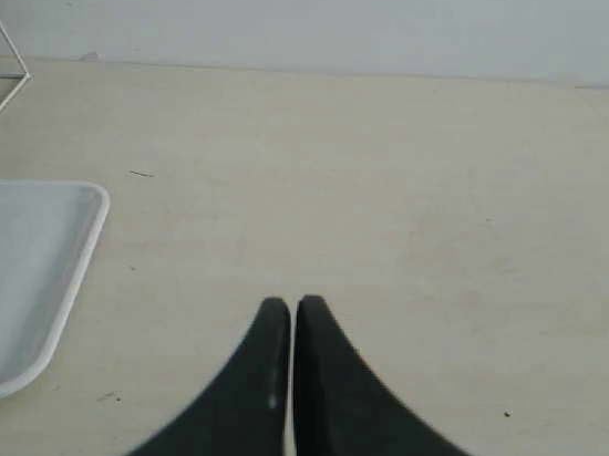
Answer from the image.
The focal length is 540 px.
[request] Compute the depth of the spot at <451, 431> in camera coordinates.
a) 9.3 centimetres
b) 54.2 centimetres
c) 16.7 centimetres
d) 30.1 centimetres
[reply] d
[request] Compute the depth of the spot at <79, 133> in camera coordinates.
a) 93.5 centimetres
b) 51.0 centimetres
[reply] b
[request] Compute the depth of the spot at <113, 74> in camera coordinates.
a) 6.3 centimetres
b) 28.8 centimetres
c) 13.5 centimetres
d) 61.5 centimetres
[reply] d
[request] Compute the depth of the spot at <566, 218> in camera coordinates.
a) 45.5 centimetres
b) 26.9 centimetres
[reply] a
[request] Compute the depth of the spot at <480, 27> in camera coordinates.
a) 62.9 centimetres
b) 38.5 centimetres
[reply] a
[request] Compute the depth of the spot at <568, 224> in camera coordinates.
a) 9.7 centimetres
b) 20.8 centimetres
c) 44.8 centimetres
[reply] c
